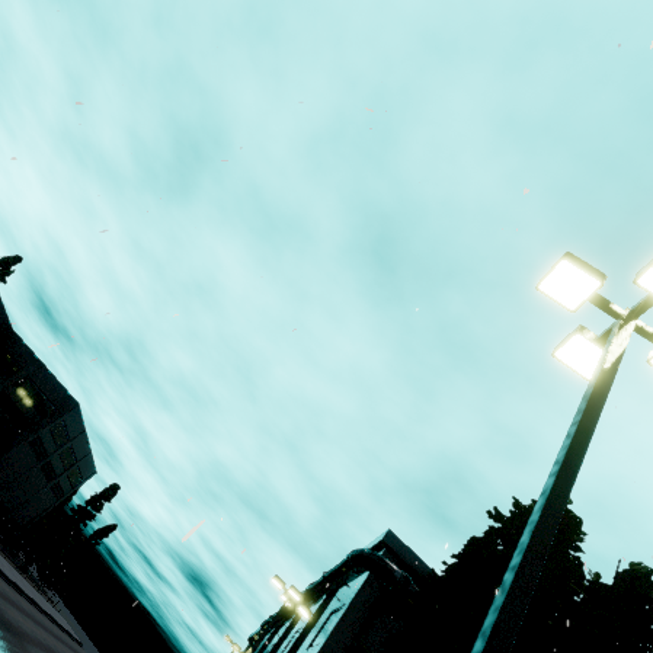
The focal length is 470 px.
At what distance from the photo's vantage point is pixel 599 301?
23.1ft

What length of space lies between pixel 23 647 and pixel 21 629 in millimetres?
4572

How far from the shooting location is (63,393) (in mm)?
60607

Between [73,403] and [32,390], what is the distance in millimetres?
5769

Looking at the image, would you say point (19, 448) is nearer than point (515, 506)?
No

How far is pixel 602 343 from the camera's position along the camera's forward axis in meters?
7.35

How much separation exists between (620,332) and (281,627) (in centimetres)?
5324

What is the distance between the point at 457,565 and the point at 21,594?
136ft

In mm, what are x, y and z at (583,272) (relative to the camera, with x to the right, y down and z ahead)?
(3669, -817, 6898)

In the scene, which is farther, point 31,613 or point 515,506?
point 31,613

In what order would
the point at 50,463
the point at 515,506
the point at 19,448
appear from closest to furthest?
the point at 515,506 < the point at 19,448 < the point at 50,463

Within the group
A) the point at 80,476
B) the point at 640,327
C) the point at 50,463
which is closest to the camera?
the point at 640,327

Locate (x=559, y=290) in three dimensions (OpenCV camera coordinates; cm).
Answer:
(349, -60, 726)

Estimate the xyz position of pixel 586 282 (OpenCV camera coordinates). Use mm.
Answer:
(3735, -676, 6956)

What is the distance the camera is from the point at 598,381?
592 centimetres

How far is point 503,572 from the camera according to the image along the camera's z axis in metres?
14.7

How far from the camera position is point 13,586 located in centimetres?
4110

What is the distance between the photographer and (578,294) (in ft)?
23.4

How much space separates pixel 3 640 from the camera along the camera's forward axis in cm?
2193

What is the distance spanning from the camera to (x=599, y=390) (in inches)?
230

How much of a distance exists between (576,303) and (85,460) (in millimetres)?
80143

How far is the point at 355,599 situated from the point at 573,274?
76.6 ft

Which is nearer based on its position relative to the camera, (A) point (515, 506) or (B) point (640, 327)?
(B) point (640, 327)
